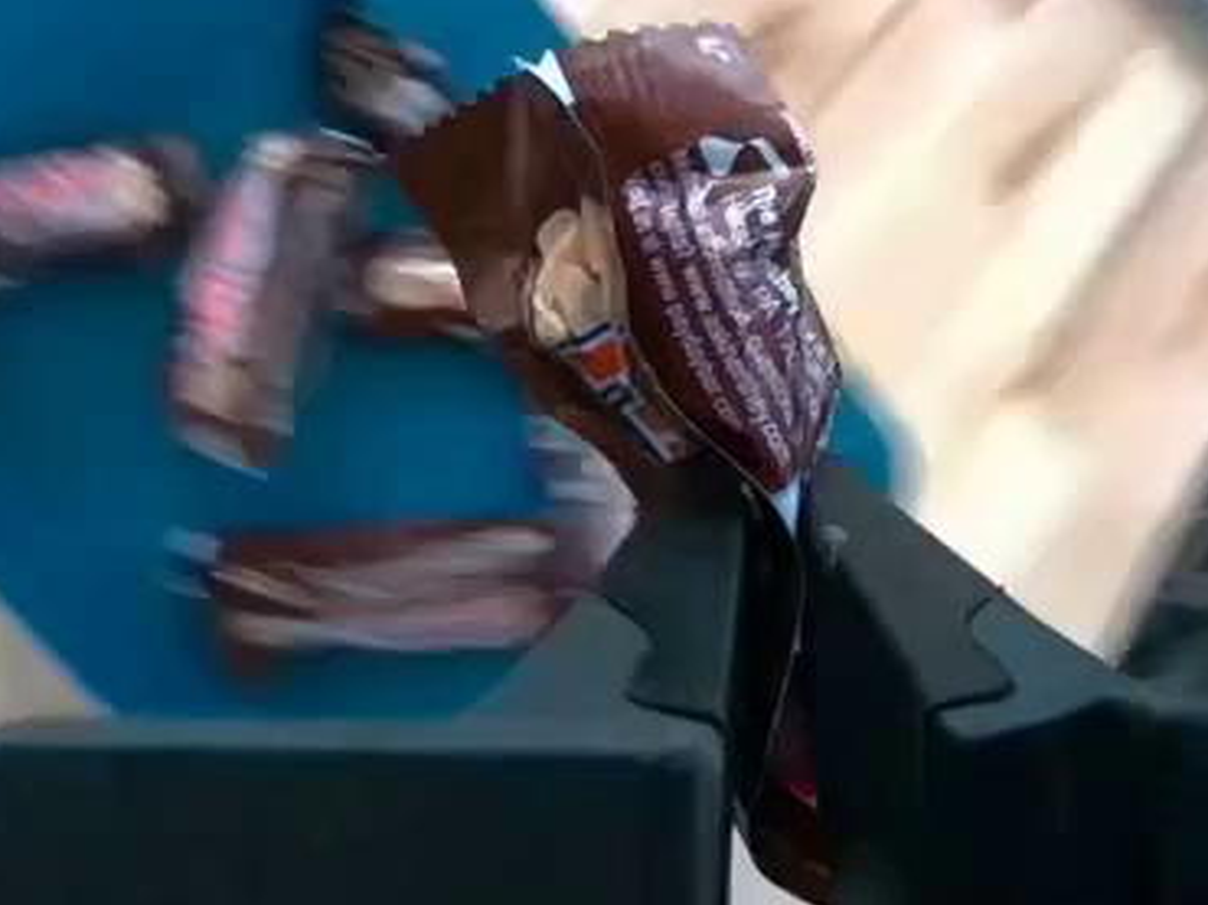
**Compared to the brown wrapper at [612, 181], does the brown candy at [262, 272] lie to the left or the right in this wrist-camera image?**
left

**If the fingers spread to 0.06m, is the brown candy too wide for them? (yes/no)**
No

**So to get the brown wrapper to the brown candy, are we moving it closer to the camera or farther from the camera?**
farther

